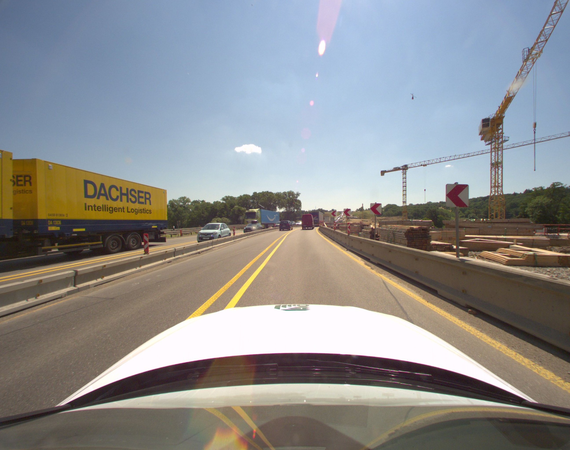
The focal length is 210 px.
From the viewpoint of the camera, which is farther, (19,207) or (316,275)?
(19,207)

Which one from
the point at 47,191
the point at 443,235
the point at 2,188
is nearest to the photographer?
the point at 2,188

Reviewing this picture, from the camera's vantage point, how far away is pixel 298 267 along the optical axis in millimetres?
7535

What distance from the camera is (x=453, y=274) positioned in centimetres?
420

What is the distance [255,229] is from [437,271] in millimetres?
24764

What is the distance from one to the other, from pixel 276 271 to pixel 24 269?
9.12 m

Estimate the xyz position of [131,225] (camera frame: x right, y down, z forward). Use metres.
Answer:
(-9.01, 0.07, 12.21)

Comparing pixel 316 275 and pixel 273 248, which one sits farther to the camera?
pixel 273 248

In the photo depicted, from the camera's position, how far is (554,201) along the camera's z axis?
212ft

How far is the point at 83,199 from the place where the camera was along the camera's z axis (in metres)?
9.51

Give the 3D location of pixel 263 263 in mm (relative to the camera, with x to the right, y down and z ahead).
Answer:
(-957, 1508, 8125)

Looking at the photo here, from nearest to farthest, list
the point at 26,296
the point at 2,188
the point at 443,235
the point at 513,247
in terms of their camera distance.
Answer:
the point at 26,296 → the point at 2,188 → the point at 513,247 → the point at 443,235

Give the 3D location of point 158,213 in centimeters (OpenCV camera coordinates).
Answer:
(-898, -73, 1467)

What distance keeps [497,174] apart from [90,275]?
2817 inches

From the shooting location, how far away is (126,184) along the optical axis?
12.0 metres

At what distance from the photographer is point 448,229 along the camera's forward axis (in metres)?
19.0

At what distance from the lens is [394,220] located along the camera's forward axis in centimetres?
2344

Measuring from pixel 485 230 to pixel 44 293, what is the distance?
24.2 m

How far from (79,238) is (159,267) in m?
5.12

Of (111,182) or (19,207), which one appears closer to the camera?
(19,207)

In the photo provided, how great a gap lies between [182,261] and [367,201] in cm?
846

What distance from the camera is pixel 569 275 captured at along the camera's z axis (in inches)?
296

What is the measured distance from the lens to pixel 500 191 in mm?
50613
